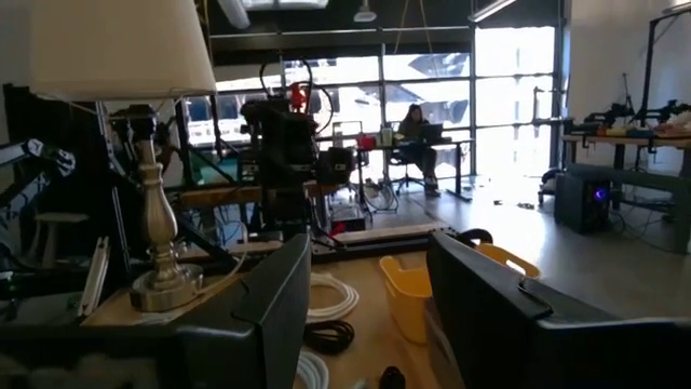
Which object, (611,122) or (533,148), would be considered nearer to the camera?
(611,122)

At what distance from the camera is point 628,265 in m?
2.504

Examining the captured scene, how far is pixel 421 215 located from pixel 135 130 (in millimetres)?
3654

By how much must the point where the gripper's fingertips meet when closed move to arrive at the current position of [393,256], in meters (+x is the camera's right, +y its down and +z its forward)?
(0.099, 0.118, 0.654)

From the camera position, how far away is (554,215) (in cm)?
360.8

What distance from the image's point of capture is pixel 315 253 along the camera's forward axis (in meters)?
0.758

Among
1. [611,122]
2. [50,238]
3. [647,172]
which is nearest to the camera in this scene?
[50,238]

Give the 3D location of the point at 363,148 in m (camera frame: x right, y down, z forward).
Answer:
(0.248, -0.550, 4.338)

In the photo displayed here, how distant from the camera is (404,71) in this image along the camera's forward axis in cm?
457.1

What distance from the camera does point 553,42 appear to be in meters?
4.495

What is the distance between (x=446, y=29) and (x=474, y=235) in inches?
175.48

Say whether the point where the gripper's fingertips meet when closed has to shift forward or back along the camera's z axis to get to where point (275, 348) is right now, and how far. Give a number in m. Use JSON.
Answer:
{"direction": "back", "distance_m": 0.040}

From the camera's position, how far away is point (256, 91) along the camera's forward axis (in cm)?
444.7

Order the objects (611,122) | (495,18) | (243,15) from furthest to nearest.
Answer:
(495,18) → (243,15) → (611,122)

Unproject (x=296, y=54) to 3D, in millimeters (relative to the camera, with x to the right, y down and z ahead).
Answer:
(-590, -1753, 4442)

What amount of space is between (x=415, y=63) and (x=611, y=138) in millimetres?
2397

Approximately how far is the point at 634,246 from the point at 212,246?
3.356 m

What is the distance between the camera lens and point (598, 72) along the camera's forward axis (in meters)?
3.942

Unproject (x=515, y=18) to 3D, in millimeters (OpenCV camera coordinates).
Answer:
(2203, -2226, 4453)

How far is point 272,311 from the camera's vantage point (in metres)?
0.065

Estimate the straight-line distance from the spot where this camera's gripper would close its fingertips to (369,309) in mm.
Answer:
479

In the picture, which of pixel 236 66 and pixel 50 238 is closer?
pixel 50 238

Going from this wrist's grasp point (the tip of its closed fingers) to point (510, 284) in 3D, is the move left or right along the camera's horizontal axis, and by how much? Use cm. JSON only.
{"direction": "right", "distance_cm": 2.5}

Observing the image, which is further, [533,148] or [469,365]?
[533,148]

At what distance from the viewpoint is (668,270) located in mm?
2392

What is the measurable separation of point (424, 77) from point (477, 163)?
1.359m

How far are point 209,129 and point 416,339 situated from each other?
395.9 cm
